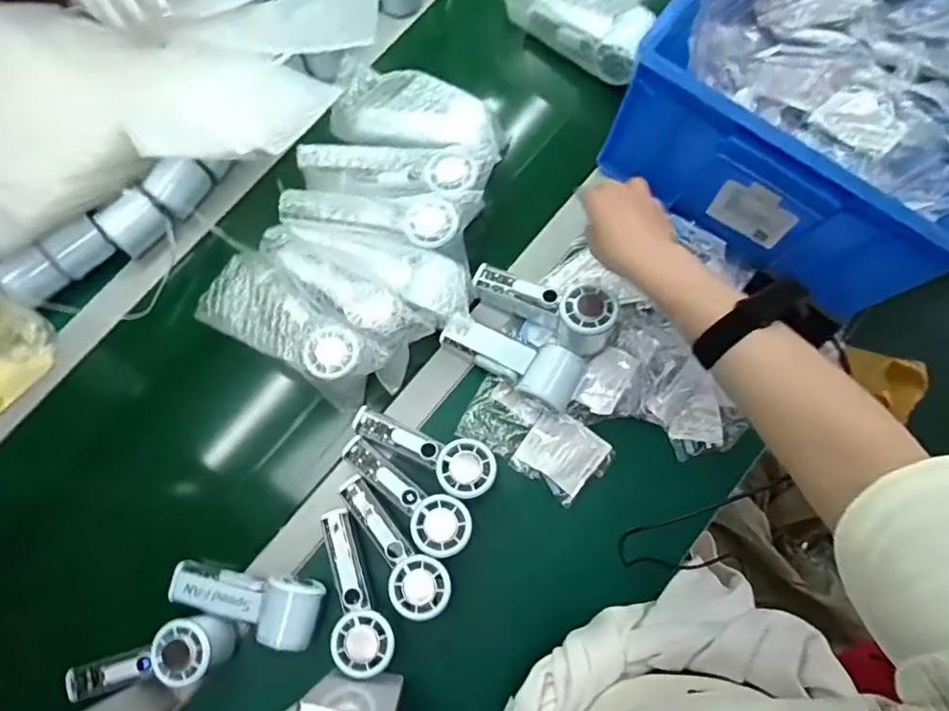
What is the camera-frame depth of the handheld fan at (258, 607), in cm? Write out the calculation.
Edge pixels: (168, 593), (318, 619)
True size across the line of sight ≈ 15.1 cm
Size in the image = √((318 − 168)² + (619 − 593)²) = 152 px
Focal length ≈ 540 px
Distance from the camera = focal length × true size / size in the image = 540 × 15.1 / 152 = 53.6 cm
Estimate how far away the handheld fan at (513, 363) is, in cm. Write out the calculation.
Edge pixels: (450, 320), (574, 394)
True size across the line of sight ≈ 15.3 cm
Size in the image = √((574 − 450)² + (394 − 320)²) = 144 px
Distance from the camera = focal length × true size / size in the image = 540 × 15.3 / 144 = 57.4 cm
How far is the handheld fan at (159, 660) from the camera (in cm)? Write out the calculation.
Edge pixels: (72, 702), (236, 624)
True size across the line of sight ≈ 18.0 cm
Size in the image = √((236 − 72)² + (702 − 624)²) = 182 px
Distance from the camera = focal length × true size / size in the image = 540 × 18.0 / 182 = 53.4 cm
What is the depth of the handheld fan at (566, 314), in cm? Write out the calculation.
Edge pixels: (482, 265), (611, 336)
True size across the line of sight ≈ 15.8 cm
Size in the image = √((611 − 482)² + (336 − 265)²) = 147 px
Distance from the camera = focal length × true size / size in the image = 540 × 15.8 / 147 = 58.0 cm
